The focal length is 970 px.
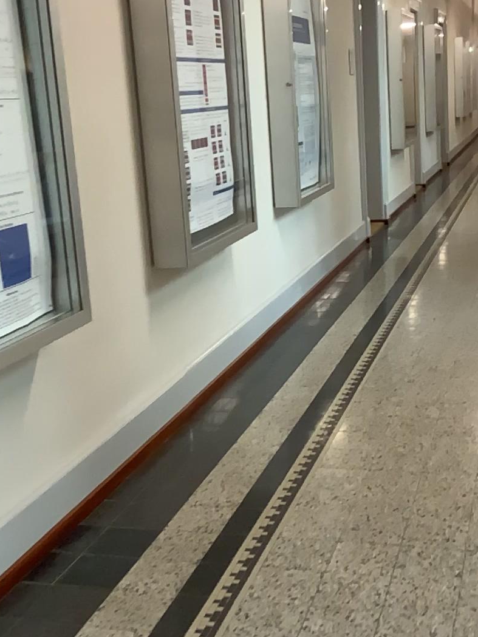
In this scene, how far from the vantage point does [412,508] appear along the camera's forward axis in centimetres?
331

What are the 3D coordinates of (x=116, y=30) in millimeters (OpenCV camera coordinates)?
(-453, -1069, 3611)

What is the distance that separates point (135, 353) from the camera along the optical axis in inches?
153

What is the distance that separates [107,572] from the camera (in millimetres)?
3030

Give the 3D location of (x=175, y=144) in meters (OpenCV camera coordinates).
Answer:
(-0.26, -0.73, 4.05)

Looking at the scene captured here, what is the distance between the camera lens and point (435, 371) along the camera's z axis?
4.82 metres

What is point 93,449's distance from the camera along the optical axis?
11.8 feet

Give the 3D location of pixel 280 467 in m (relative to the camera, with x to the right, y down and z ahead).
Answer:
(0.16, 0.57, 3.74)

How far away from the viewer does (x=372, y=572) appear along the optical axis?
289 cm

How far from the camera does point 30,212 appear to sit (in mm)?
2966

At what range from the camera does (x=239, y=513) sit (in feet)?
11.0

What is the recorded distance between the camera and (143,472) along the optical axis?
382cm
